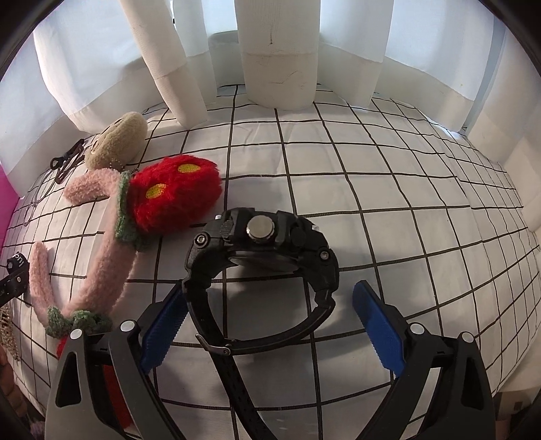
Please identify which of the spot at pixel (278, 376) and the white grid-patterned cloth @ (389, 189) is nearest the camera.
spot at pixel (278, 376)
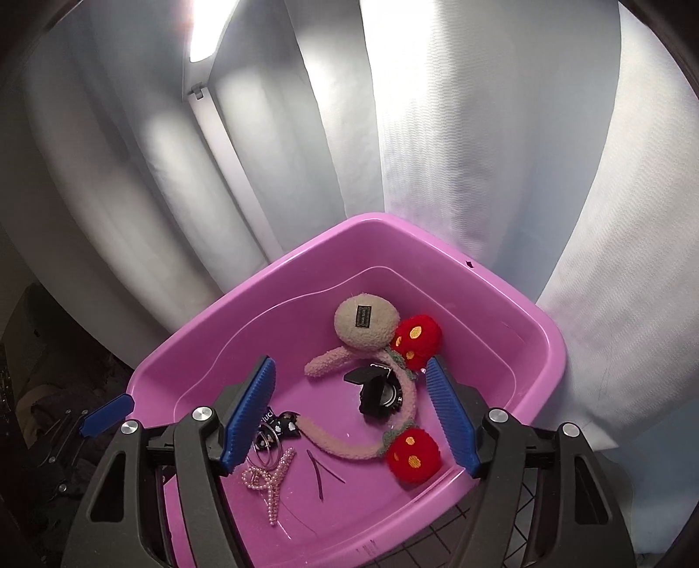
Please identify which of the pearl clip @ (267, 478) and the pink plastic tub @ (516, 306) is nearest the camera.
pink plastic tub
